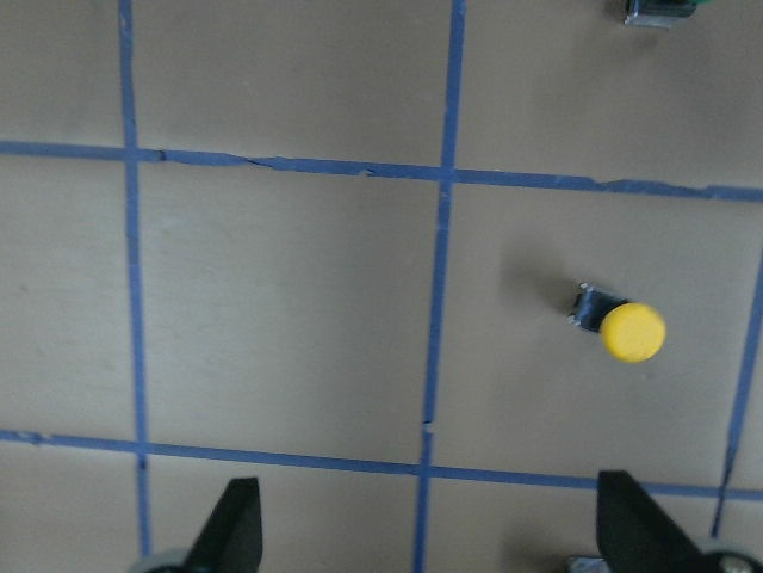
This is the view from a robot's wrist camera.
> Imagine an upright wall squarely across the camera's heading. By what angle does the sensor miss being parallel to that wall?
77°
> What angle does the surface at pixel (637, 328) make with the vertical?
71°
